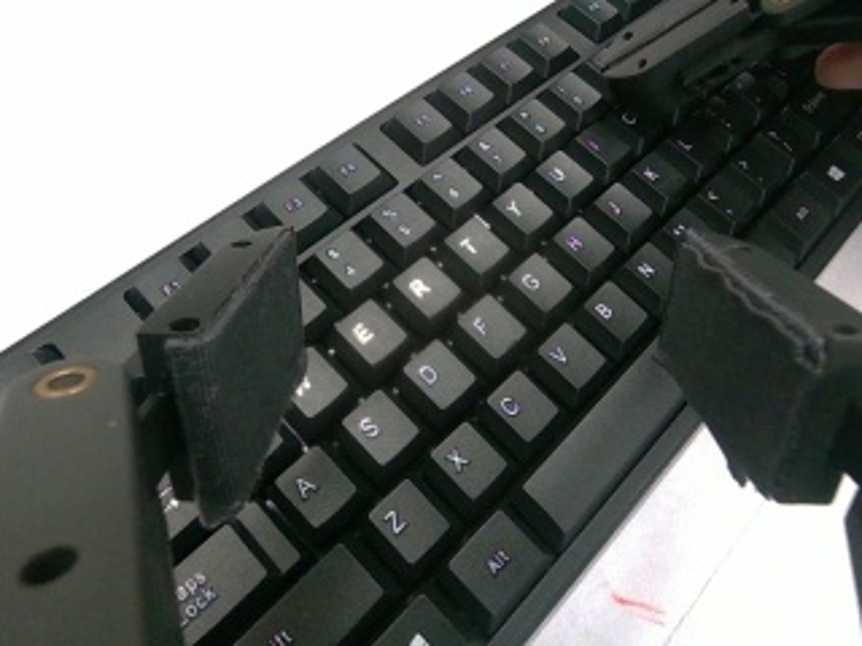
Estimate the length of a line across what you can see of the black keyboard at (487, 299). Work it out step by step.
Real span ≈ 13.2 cm
Edge pixels: (370, 118), (627, 516)
Span in the image = sqrt((627 - 370)^2 + (516 - 118)^2) = 474 px
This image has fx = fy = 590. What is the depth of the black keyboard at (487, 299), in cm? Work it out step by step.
Distance = focal length * real span / span in the image = 590 * 13.2 / 474 = 16.4 cm
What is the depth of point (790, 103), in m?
0.198
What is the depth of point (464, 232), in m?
0.161
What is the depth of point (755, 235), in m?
0.173
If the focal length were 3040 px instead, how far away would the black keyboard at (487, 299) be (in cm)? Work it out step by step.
Distance = focal length * real span / span in the image = 3040 * 13.2 / 474 = 84.7 cm
